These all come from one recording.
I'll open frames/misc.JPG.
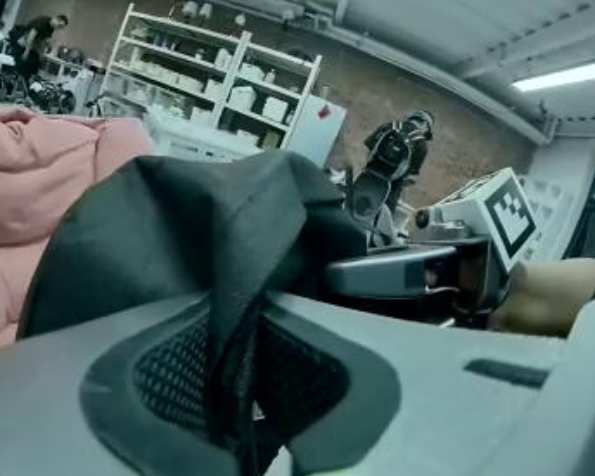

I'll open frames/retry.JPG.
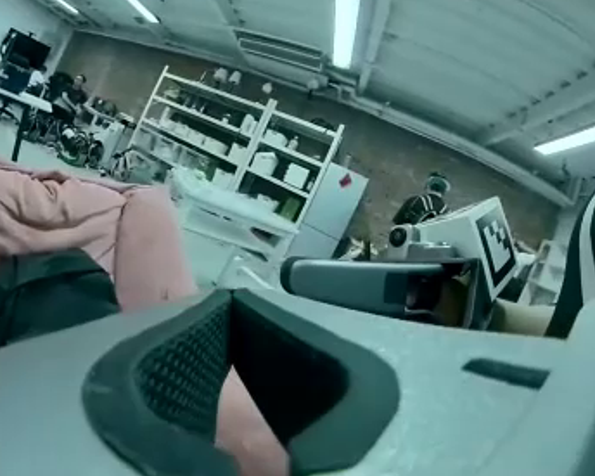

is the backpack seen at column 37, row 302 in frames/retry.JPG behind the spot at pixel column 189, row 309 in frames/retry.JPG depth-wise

Yes.

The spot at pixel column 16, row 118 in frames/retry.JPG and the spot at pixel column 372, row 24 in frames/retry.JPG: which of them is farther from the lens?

Looks like the spot at pixel column 16, row 118 in frames/retry.JPG.

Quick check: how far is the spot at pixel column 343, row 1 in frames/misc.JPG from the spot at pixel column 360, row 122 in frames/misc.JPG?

About 5.6 ft apart.

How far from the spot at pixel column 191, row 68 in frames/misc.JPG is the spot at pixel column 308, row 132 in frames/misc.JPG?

~6.3 ft

